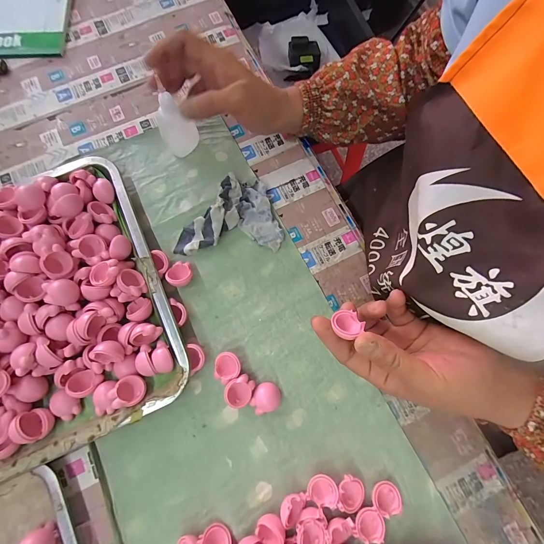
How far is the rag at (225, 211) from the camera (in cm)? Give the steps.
Endpoints: (178, 238), (284, 237)
True size ≈ 12.9 cm
Size in the image = √((284 − 178)² + (238 − 237)²) = 106 px
Focal length ≈ 300 px
Depth = focal length × true size / size in the image = 300 × 12.9 / 106 = 36.5 cm
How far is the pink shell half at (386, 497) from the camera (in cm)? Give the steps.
Endpoints: (387, 480), (387, 518)
True size ≈ 3.8 cm
Size in the image = 518 − 480 = 38 px
Depth = focal length × true size / size in the image = 300 × 3.8 / 38 = 30.0 cm
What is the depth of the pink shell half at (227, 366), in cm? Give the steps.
Endpoints: (226, 351), (226, 384)
True size ≈ 3.6 cm
Size in the image = 384 − 351 = 33 px
Depth = focal length × true size / size in the image = 300 × 3.6 / 33 = 32.7 cm
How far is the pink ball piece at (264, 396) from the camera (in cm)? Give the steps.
Endpoints: (266, 381), (266, 413)
True size ≈ 3.4 cm
Size in the image = 413 − 381 = 32 px
Depth = focal length × true size / size in the image = 300 × 3.4 / 32 = 31.9 cm
